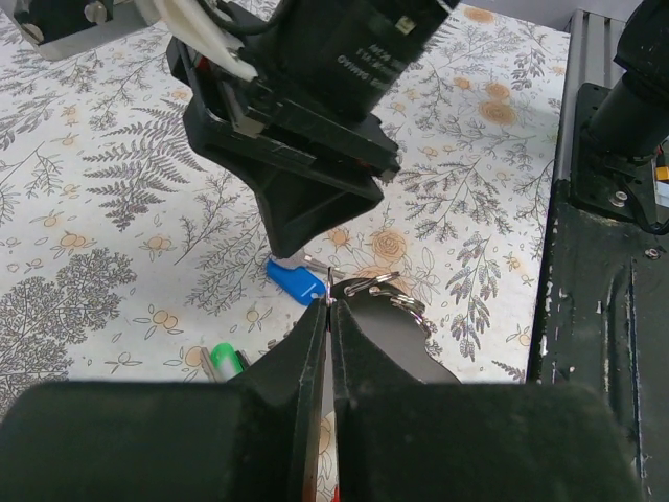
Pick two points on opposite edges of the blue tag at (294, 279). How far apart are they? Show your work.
True size ≈ 2.1 cm
Opposite edges: (286, 290), (304, 267)
Apparent size = √((304 - 286)² + (290 - 267)²) = 29 px
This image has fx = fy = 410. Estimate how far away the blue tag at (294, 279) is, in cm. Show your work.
Distance = focal length · true size / apparent size = 410 · 2.1 / 29 = 29.7 cm
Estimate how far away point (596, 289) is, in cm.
30.0
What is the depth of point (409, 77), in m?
0.441
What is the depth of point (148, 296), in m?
0.266
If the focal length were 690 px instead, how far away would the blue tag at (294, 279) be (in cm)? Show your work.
Distance = focal length · true size / apparent size = 690 · 2.1 / 29 = 50.0 cm
